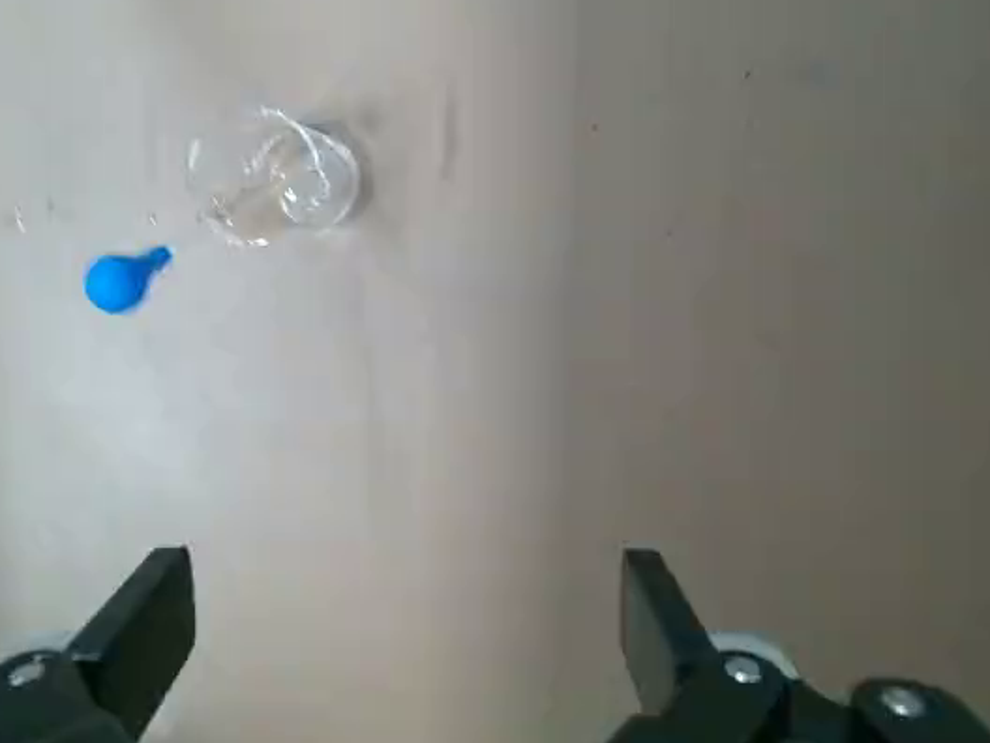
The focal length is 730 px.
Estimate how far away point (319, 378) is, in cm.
61.4
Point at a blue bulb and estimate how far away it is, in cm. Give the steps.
Position in the image: (119, 280)
Edge pixels: (125, 256), (134, 306)
Apparent size = sqrt((134 - 125)**2 + (306 - 256)**2) = 51 px
Real size ~ 2.9 cm
Distance = focal length * real size / apparent size = 730 * 2.9 / 51 = 41.5 cm
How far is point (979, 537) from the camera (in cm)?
57.0
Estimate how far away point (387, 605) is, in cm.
63.1
